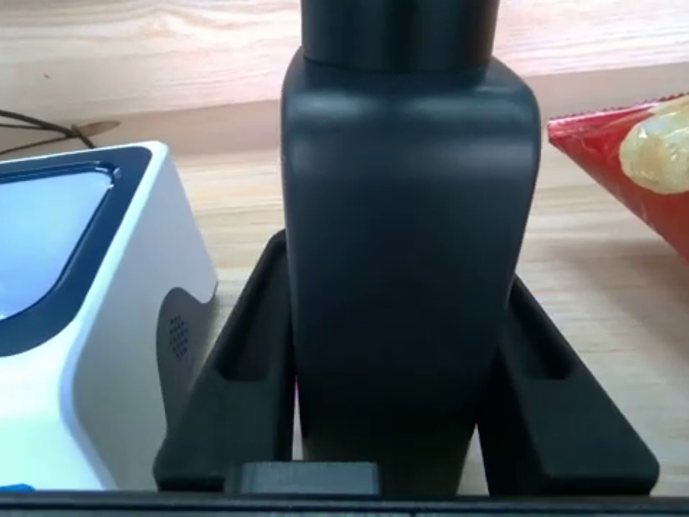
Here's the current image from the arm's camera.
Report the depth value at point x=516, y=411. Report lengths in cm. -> 7.6 cm
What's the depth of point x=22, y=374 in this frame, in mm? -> 92 mm
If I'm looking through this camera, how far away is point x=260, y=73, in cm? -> 43.2 cm
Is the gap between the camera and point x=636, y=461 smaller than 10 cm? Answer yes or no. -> yes
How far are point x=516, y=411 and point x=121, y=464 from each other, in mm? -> 86 mm
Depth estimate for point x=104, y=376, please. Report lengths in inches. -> 4.1 in
